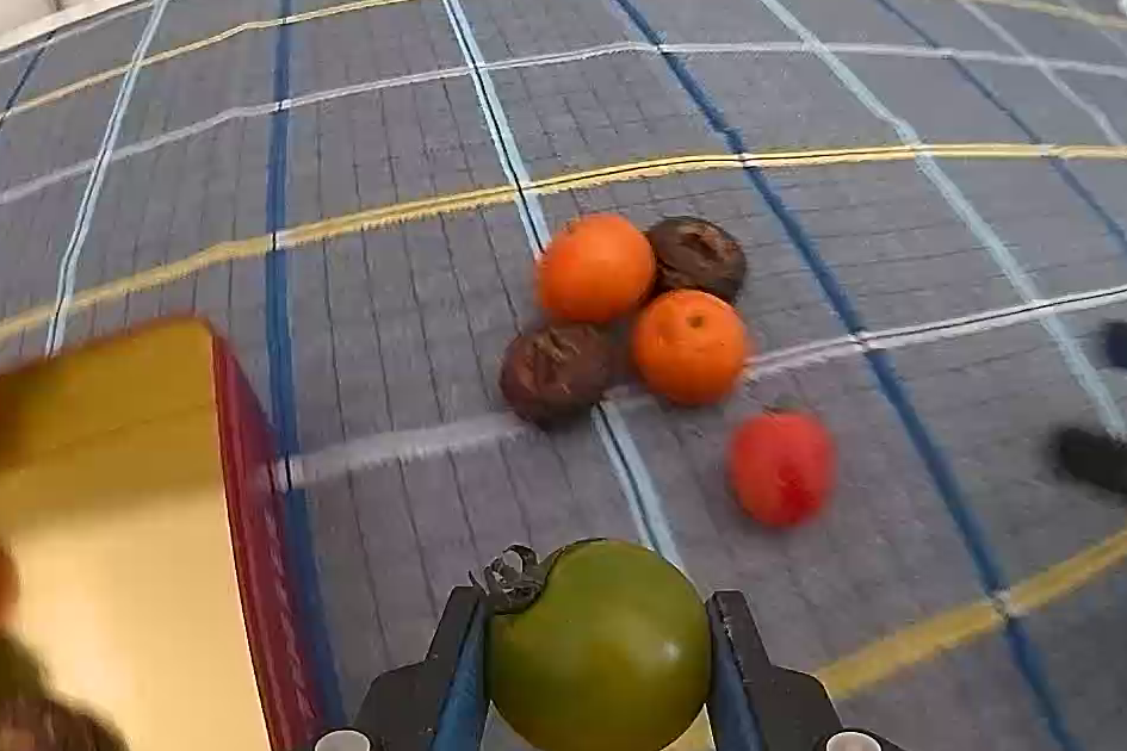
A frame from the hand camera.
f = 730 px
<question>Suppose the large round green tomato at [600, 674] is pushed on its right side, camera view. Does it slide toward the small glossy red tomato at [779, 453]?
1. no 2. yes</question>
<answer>1.</answer>
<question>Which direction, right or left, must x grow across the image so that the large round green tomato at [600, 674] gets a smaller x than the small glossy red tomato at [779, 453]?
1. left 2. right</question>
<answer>2.</answer>
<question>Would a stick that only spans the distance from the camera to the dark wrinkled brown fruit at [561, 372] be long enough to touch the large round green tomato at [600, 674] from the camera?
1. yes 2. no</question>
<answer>1.</answer>
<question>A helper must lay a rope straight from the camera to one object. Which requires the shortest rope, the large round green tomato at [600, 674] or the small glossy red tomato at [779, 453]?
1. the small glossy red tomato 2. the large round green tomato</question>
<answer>2.</answer>
